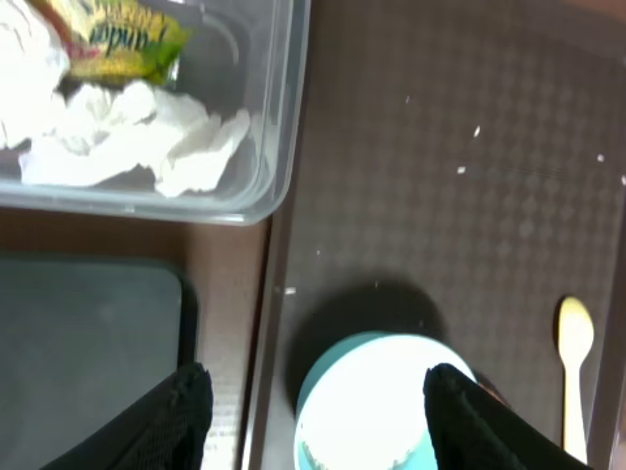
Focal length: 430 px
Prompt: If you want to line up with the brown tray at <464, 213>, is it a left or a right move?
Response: right

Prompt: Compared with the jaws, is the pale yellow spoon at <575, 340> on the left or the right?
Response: right

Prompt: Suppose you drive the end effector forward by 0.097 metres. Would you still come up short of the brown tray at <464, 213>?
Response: yes

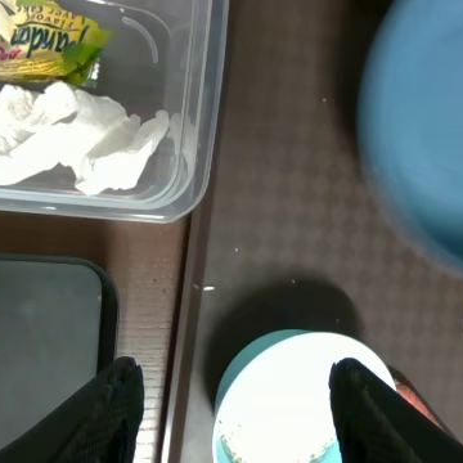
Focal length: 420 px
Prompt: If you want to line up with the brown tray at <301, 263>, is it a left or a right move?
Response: right

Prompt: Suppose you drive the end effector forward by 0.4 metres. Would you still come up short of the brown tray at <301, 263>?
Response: no

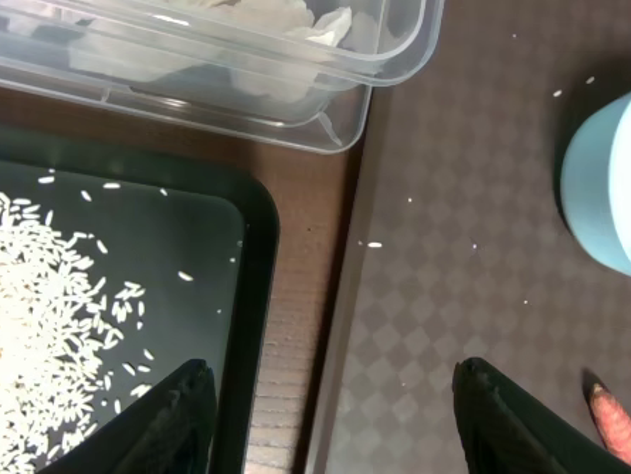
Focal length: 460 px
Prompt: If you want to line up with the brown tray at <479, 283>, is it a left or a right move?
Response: right

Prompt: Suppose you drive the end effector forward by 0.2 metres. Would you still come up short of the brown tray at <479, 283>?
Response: no

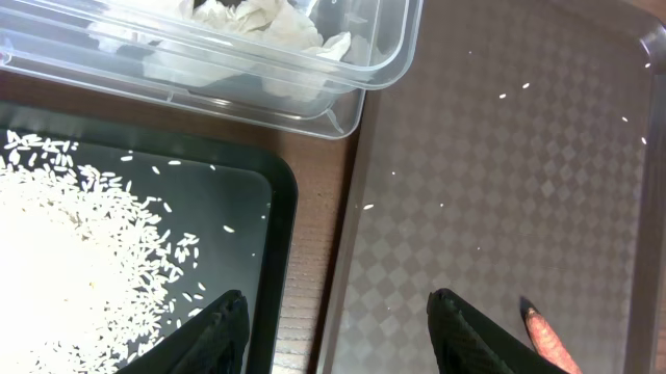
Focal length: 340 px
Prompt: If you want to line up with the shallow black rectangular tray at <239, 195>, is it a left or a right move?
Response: left

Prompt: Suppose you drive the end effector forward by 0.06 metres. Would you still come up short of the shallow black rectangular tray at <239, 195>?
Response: yes

